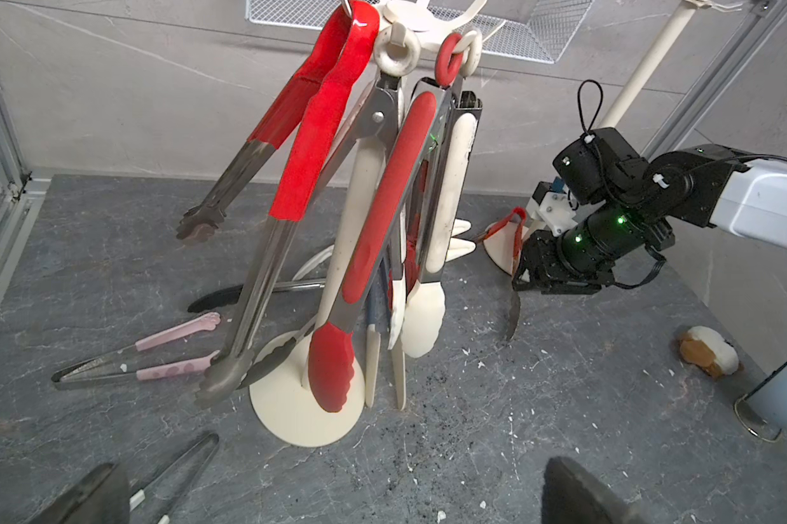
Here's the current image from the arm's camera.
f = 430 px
Sideways, where's the cream rack at (x=412, y=12) compared to the fingertips in centimeters?
Answer:
4.2 cm right or so.
Going 50 cm along the direction the fingers point: short of the cream rack at (x=412, y=12) still? (Y/N)
Answer:
N.
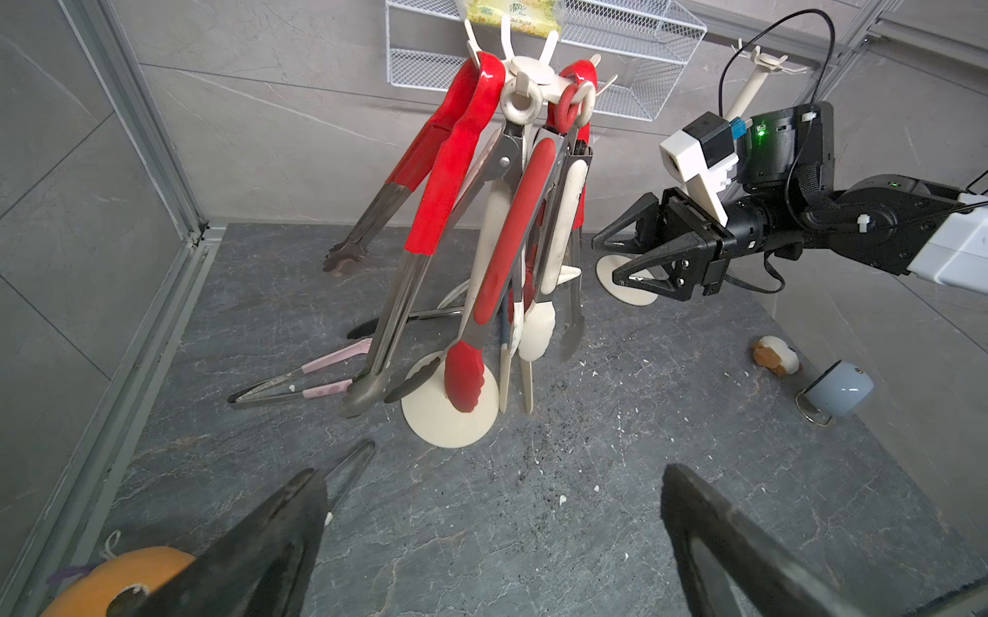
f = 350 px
Sideways, where's the loaded utensil rack at (x=444, y=433) compared to the fingertips in centimeters?
Answer:
6.4 cm left or so.
Going 34 cm along the direction the fingers point: short of the loaded utensil rack at (x=444, y=433) still? (Y/N)
Answer:
N.
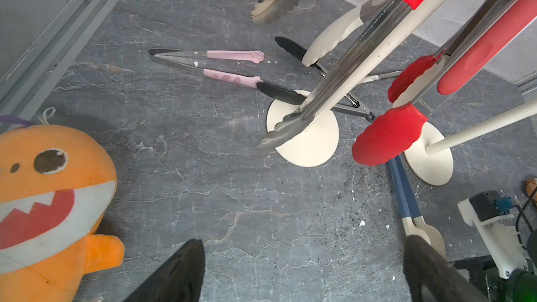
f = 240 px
Sideways, where's the orange plush dinosaur at (x=30, y=210) compared to the fingertips in centimeters?
Answer:
23.3 cm left or so.
Going 6 cm along the direction the fingers point: short of the orange plush dinosaur at (x=30, y=210) still? (Y/N)
Answer:
Y.
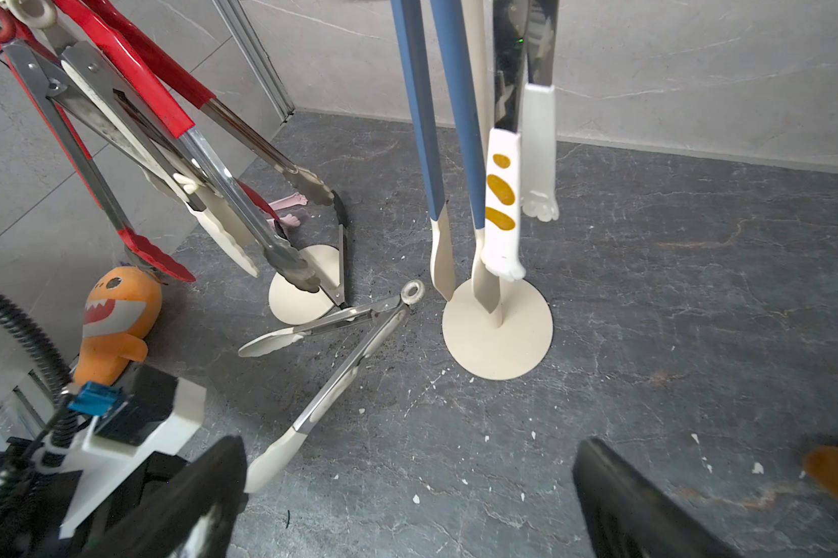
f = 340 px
Sideways, where's the cream rack at (x=517, y=346) compared to the fingertips in centimeters?
Answer:
12.4 cm right or so.
Going 15 cm along the direction the fingers point: short of the cream rack at (x=517, y=346) still? (Y/N)
Answer:
Y.
